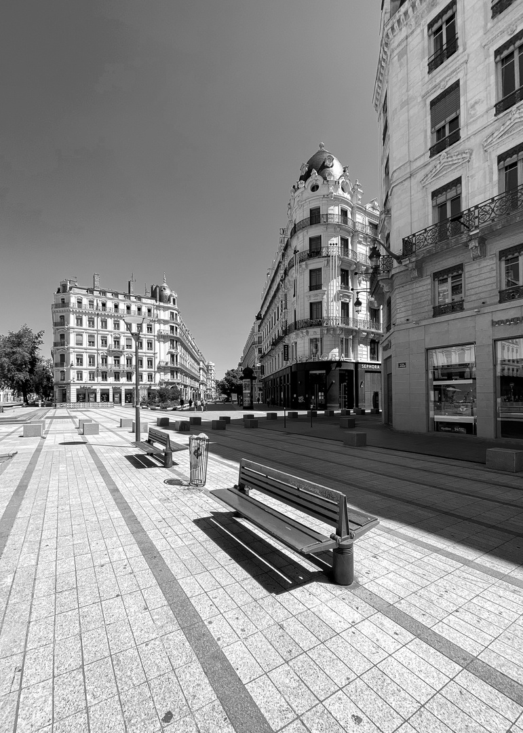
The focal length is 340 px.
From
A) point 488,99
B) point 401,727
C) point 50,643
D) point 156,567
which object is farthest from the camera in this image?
point 488,99

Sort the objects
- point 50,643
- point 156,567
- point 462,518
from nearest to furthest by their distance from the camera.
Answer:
1. point 50,643
2. point 156,567
3. point 462,518

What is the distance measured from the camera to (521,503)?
629 cm

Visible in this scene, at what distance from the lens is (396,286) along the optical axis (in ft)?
57.3

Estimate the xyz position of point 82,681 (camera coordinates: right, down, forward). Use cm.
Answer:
(-132, 232, 247)

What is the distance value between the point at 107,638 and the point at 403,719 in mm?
2360

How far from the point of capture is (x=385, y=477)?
8336mm

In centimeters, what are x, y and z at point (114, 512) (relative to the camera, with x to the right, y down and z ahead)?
(-258, 255, 589)

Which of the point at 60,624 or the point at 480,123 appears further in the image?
the point at 480,123

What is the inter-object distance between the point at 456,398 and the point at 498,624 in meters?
13.5

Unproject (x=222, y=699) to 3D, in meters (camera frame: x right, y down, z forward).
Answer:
(-0.27, 2.28, 2.30)

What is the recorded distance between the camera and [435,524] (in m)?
5.36

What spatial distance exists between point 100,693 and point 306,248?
39.9 metres

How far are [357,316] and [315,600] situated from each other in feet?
119

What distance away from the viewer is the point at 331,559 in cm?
412

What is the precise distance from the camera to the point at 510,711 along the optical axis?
2.22 metres

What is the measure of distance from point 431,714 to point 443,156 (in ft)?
63.1

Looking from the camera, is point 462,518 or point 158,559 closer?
point 158,559

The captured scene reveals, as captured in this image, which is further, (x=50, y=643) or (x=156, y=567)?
(x=156, y=567)

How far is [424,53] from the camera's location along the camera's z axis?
54.5ft

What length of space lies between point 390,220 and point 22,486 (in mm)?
20452

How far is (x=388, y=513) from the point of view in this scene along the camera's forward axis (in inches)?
231

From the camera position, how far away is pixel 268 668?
2557 mm
